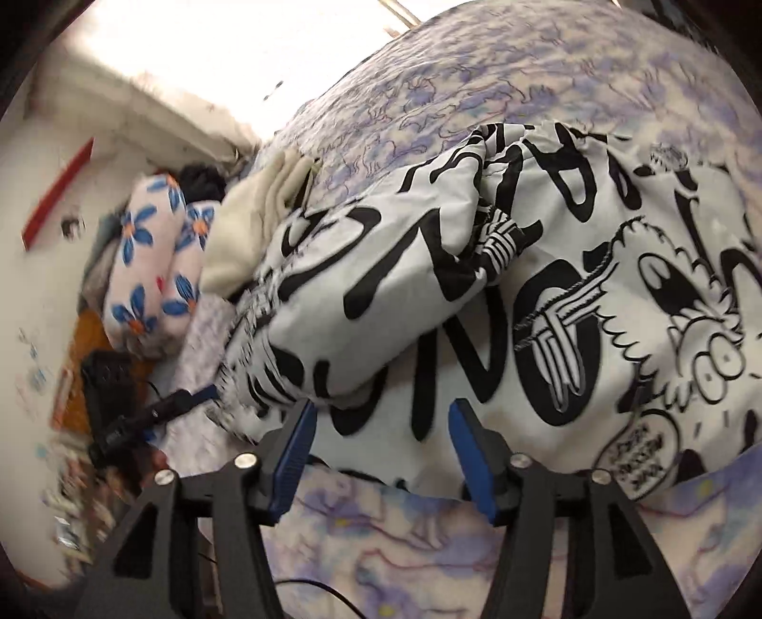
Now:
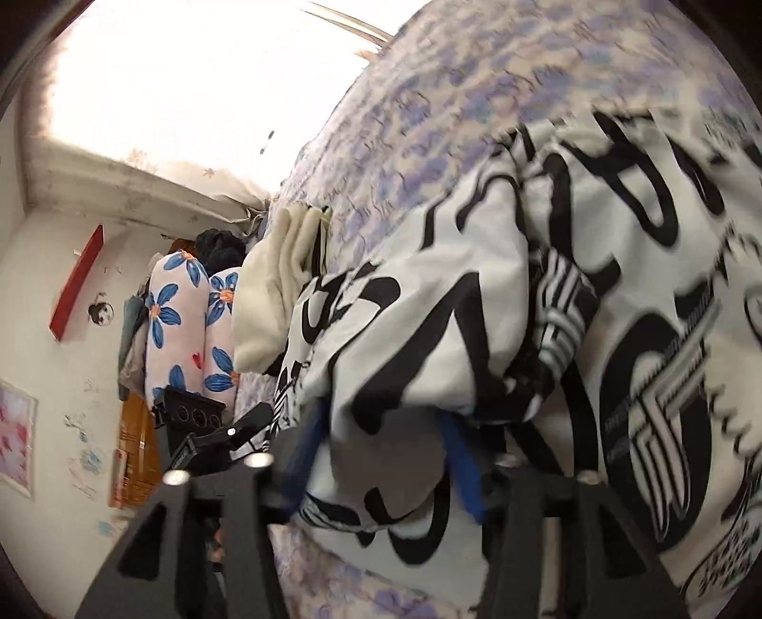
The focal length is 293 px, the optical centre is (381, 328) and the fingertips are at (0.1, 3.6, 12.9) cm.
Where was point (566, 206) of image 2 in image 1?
[513, 182]
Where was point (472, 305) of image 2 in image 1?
[433, 224]
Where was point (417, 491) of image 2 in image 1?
[361, 375]
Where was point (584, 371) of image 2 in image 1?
[503, 291]
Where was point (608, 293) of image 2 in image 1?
[531, 244]
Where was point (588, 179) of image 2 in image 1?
[535, 167]
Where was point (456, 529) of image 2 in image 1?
[387, 401]
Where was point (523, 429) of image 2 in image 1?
[452, 324]
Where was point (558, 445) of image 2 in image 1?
[476, 336]
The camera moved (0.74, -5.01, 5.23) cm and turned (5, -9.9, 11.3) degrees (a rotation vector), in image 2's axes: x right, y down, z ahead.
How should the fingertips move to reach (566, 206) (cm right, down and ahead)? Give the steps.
Match in image 1: (513, 182)
Lens distortion: too large to triangulate
Depth ≈ 13.3 cm
Right of the camera ≈ 10.6 cm
Down from the camera ≈ -7.0 cm
Offset = (right, down, depth) − fingertips = (10.6, -7.0, 13.3) − (0.1, 3.6, 12.9) = (10.5, -10.6, 0.4) cm
Between the fingers? no
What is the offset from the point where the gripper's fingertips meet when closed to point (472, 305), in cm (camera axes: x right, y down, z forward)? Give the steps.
Match in image 1: (433, 224)
Lens distortion: too large to triangulate
Depth ≈ 12.4 cm
Right of the camera ≈ 4.0 cm
Down from the camera ≈ -1.0 cm
Offset = (right, down, depth) − fingertips = (4.0, -1.0, 12.4) − (0.1, 3.6, 12.9) = (3.9, -4.6, -0.5) cm
Between the fingers? no
